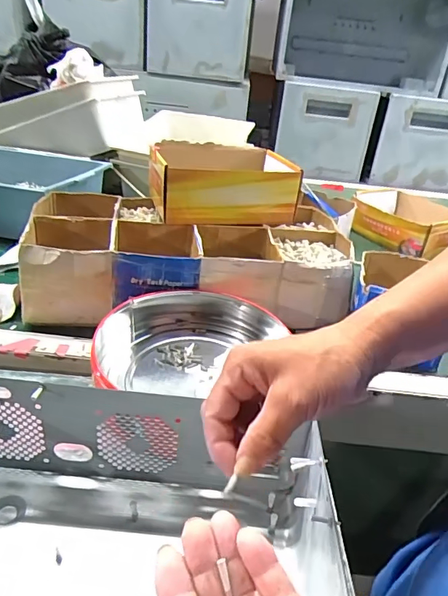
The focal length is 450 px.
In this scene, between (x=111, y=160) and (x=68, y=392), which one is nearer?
(x=68, y=392)

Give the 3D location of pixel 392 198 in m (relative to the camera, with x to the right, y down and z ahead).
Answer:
(0.427, -0.252, 1.153)

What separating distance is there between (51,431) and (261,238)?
1.544 ft

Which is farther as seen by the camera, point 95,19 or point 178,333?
point 95,19

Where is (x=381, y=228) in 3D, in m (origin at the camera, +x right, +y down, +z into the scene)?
(0.367, -0.162, 1.056)

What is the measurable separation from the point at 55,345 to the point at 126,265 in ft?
0.471

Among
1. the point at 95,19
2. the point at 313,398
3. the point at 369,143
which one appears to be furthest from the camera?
the point at 369,143

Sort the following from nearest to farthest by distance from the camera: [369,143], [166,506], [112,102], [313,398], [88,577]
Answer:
[313,398], [88,577], [166,506], [112,102], [369,143]

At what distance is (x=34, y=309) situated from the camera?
2.093 feet

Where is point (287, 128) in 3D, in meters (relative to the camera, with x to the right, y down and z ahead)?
(0.214, -0.570, 1.524)

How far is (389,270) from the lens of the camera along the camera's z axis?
2.441 ft

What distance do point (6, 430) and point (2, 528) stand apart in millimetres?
82

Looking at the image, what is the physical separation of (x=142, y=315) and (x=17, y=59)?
76.7 centimetres

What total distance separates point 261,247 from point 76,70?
62.4cm

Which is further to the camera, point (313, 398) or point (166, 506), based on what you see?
point (166, 506)

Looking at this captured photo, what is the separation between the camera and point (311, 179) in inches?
59.62

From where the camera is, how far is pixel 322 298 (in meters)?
0.692

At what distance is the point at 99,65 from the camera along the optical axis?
1.060m

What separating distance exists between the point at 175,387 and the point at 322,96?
1.247 metres

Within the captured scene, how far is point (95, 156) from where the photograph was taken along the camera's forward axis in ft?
3.577

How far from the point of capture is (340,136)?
1.550 metres

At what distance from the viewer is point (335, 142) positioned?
1.558 meters

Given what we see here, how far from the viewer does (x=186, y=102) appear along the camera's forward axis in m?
1.473
